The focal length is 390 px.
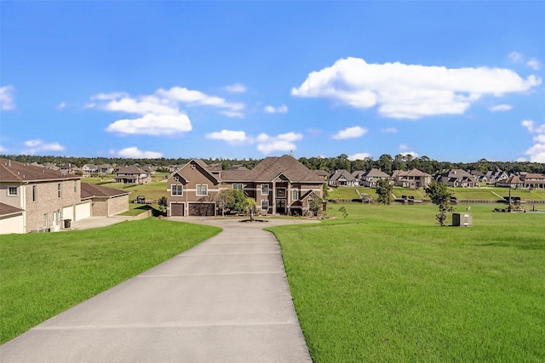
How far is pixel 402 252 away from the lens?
66.3 ft

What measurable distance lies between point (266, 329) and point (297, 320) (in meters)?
0.93

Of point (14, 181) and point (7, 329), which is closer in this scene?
point (7, 329)

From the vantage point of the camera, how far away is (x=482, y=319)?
32.4 ft

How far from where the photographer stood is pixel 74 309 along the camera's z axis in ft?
36.6

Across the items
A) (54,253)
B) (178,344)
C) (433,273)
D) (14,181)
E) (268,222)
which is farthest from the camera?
(268,222)

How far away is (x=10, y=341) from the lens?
29.6 feet

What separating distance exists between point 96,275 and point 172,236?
12.4 m

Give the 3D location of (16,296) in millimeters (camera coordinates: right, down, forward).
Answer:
(-8205, 3686, 12469)

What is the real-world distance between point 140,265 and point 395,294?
10.9 meters

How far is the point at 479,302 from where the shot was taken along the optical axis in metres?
11.3

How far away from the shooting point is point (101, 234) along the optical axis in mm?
29391

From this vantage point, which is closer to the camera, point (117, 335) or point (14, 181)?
point (117, 335)

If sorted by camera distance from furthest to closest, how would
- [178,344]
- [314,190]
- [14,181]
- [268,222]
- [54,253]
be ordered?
[314,190]
[268,222]
[14,181]
[54,253]
[178,344]

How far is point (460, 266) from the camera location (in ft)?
53.9

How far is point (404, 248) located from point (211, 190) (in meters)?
40.6

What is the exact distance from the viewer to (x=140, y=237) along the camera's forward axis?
88.9ft

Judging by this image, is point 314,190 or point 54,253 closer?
point 54,253

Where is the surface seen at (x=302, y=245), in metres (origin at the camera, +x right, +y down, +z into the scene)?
(1.80, 3.79, 23.09)

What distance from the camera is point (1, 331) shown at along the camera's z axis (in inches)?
377

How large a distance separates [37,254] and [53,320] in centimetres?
1200

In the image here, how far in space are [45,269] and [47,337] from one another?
8.45 m

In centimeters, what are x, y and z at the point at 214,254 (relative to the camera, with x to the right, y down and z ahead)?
(-306, 384, 2038)
